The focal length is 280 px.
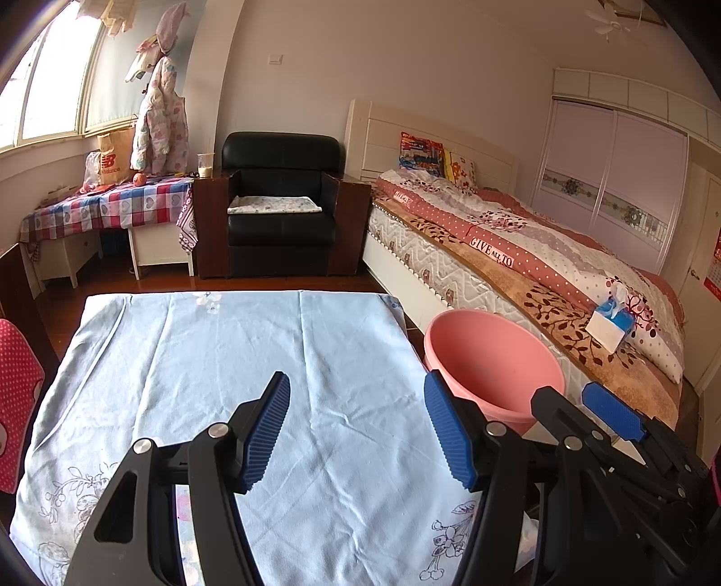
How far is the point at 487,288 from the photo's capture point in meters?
0.766

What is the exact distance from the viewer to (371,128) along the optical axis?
172.2cm

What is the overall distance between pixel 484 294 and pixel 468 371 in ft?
1.244

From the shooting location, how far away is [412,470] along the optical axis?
230mm

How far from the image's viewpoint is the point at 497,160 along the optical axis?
7.128 ft

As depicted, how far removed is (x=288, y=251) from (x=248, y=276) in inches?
10.21

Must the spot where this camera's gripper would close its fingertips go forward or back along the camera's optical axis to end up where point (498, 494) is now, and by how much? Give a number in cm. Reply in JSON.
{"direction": "back", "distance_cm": 8.0}

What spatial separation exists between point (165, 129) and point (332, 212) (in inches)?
45.86

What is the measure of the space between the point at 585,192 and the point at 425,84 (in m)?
1.957

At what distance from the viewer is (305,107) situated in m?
1.597

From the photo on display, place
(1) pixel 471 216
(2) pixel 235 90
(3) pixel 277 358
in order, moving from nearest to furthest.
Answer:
(3) pixel 277 358 < (1) pixel 471 216 < (2) pixel 235 90

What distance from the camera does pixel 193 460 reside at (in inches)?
2.36

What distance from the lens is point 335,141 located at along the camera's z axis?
1.741 m

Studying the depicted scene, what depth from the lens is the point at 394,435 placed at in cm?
26.5

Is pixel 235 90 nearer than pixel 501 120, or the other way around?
pixel 235 90

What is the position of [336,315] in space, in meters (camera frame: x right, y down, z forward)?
(-0.034, 0.013, 0.424)

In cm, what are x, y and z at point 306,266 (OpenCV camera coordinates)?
(-28.6, -21.8, 149.1)

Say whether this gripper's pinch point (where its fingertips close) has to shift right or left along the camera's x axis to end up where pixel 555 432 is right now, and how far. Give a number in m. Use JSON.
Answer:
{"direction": "right", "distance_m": 0.097}

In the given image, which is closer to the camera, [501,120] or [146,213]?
[146,213]

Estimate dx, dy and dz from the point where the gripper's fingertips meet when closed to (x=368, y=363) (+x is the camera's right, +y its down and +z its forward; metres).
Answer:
(0.012, 0.039, 0.223)

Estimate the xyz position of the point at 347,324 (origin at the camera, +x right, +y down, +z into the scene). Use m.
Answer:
(-0.017, 0.026, 0.413)

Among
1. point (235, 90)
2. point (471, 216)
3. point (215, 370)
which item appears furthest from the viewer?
point (235, 90)

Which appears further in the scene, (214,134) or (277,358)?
(214,134)

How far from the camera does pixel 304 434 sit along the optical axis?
0.822 feet

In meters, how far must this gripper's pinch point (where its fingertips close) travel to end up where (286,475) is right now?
0.154

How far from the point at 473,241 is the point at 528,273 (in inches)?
9.40

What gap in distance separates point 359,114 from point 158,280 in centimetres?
172.1
